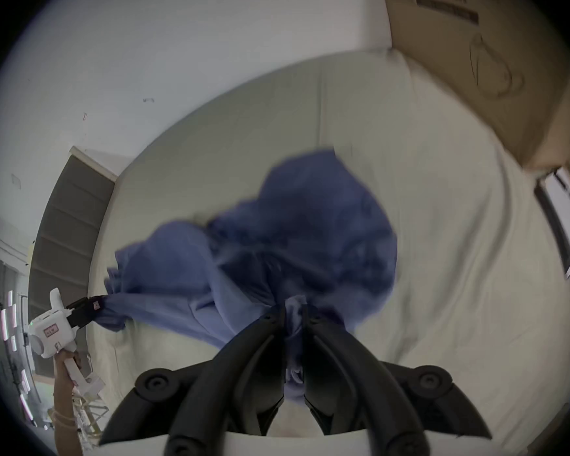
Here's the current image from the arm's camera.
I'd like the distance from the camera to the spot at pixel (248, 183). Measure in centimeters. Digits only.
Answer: 25.9
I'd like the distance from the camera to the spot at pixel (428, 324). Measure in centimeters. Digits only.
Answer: 11.8
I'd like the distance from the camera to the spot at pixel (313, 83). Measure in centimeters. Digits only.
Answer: 31.7
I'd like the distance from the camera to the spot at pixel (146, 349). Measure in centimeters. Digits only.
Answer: 22.2
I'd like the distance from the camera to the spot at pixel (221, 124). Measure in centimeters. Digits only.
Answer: 37.0
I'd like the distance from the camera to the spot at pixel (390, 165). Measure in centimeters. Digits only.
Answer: 19.0
